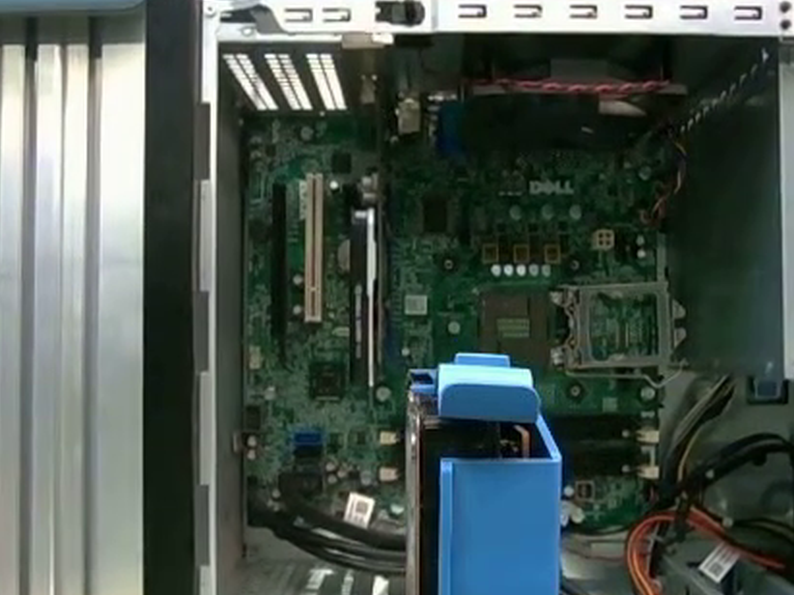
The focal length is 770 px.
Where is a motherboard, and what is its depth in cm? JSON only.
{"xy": [402, 254], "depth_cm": 45.3}
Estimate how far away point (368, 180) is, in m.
0.392
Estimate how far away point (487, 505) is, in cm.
12.4
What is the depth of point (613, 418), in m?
0.447
